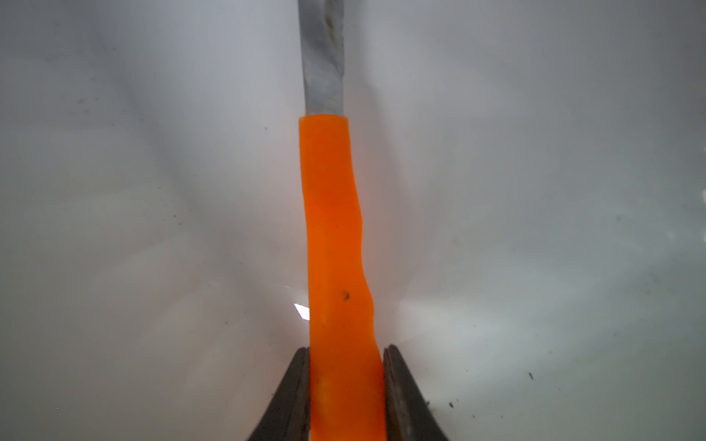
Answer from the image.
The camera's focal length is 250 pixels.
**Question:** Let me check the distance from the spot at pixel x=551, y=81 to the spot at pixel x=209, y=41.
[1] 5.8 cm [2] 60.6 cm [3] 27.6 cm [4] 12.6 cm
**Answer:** [4] 12.6 cm

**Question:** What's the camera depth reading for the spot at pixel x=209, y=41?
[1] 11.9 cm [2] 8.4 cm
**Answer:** [2] 8.4 cm

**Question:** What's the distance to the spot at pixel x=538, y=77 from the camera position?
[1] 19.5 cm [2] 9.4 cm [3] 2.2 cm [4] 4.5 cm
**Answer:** [2] 9.4 cm

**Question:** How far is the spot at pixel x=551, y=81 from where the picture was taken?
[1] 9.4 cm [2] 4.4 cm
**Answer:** [1] 9.4 cm

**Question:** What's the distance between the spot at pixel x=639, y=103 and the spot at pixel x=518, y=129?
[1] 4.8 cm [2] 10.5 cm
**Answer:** [1] 4.8 cm

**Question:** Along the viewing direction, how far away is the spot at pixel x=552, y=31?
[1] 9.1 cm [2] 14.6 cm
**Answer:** [1] 9.1 cm

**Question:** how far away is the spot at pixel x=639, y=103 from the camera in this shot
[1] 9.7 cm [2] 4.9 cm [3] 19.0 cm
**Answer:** [1] 9.7 cm

